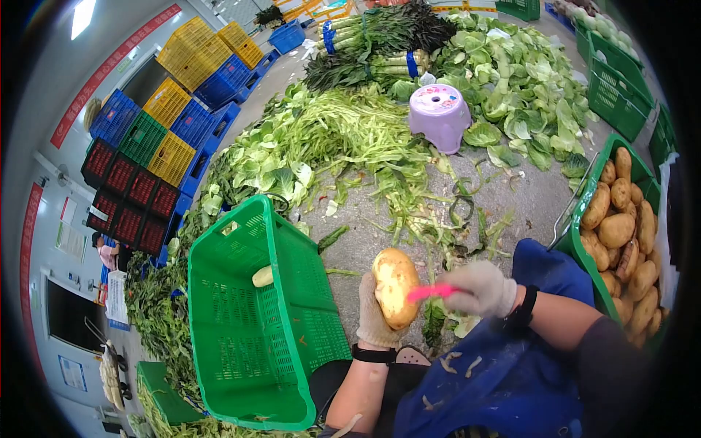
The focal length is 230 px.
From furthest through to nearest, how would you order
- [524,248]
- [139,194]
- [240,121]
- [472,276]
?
[240,121] > [139,194] > [524,248] > [472,276]

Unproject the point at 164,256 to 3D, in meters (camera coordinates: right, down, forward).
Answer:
(-1.611, 0.379, 1.519)

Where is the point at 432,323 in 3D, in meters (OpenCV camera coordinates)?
(0.289, 0.351, 0.622)

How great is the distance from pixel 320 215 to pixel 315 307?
1.562ft

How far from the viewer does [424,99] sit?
2.581ft

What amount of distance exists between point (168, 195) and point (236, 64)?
181.5 centimetres

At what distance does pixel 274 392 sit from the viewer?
0.685 m

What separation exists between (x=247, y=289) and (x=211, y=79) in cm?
249.4

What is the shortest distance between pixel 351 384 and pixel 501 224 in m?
0.703

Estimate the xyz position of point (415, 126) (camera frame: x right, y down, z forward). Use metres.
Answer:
(0.306, -0.373, 0.865)

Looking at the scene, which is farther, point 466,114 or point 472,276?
point 466,114

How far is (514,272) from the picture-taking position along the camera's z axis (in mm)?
493

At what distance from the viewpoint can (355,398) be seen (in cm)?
26.3

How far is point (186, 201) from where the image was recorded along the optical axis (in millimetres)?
1724

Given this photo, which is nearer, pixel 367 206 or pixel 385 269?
pixel 385 269

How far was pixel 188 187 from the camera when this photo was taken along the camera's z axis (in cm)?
176.2

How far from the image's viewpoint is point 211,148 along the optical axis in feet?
6.427

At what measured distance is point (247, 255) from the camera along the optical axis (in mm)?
942

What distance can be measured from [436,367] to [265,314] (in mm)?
798

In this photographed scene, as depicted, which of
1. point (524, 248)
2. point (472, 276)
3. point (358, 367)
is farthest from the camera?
point (524, 248)

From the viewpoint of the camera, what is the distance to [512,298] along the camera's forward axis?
241 mm

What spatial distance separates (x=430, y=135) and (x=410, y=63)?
450 millimetres

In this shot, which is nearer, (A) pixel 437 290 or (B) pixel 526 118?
(A) pixel 437 290
